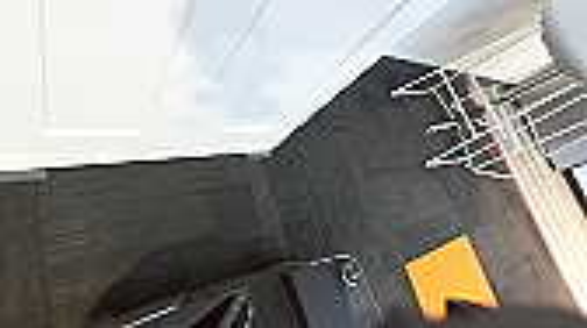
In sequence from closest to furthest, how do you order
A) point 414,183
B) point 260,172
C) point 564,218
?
1. point 260,172
2. point 414,183
3. point 564,218

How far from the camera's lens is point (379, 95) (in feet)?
5.908

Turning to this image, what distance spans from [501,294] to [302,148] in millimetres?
1366

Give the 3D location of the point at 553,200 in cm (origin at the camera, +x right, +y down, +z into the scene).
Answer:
(224.8, 23.8, 264.4)

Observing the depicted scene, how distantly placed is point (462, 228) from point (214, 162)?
1.418m

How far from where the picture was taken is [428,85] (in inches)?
85.58

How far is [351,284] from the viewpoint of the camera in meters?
0.823

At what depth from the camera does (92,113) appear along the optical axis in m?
0.658

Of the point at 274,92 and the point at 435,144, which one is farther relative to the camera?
the point at 435,144

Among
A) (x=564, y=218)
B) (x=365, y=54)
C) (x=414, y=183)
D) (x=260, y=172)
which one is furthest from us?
(x=564, y=218)

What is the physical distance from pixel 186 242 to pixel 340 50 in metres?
0.667

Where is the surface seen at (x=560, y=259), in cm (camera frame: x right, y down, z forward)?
(194.2, 62.6, 222.5)

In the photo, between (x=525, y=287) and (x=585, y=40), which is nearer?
(x=585, y=40)

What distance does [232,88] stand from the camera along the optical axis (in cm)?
74.0

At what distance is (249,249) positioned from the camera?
100.8 centimetres

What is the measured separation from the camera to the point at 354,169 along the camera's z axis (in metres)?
1.432

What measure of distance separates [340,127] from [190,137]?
80.3 cm

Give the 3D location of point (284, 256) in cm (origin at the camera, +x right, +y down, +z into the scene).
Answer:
(-1.5, 28.5, 106.6)

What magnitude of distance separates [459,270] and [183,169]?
1381 mm

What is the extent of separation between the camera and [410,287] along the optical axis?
132.7 centimetres

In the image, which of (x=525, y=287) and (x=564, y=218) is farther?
(x=564, y=218)

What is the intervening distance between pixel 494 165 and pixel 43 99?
8.457ft

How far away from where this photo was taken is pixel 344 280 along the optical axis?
0.824 metres
